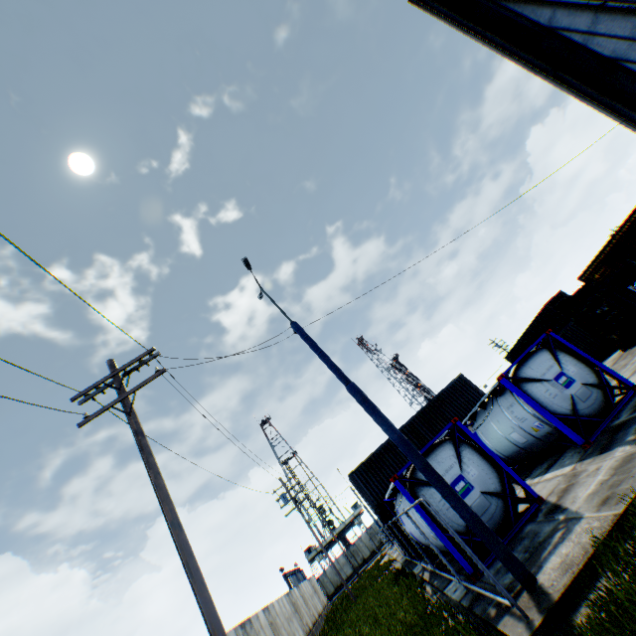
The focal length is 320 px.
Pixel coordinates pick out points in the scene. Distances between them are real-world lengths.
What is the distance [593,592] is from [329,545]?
68.1 meters

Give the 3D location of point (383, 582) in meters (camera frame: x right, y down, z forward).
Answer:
(3.76, 15.32, 18.39)

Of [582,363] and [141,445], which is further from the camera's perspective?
[582,363]

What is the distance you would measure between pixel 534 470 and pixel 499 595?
7701mm

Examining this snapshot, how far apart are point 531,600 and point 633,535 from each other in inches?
81.7

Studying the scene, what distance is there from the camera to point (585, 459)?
29.0 feet

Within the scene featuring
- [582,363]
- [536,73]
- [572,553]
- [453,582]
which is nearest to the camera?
[572,553]

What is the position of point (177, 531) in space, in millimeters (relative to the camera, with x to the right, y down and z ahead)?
(-2803, 4250, 6340)

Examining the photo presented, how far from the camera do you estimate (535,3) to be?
7598 millimetres

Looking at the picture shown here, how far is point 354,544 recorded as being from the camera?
51.3 m

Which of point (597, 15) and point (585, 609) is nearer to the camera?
point (585, 609)

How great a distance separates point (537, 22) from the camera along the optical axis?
7.76 metres

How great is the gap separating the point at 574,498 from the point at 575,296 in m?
50.8

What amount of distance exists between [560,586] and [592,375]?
27.3ft

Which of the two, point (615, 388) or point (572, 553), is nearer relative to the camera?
point (572, 553)

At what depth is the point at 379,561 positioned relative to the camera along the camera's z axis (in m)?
36.1

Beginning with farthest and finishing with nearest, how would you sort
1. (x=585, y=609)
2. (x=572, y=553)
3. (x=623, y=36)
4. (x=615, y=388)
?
(x=615, y=388) → (x=623, y=36) → (x=572, y=553) → (x=585, y=609)

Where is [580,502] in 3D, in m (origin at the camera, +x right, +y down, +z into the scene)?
(5.73, 4.02, 6.94)

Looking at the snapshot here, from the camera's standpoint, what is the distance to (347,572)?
162 ft

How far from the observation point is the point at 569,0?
7117 mm

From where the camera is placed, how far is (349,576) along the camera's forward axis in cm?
4900

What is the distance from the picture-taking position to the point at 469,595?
7.68 meters

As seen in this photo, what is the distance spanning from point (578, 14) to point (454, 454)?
11568 millimetres
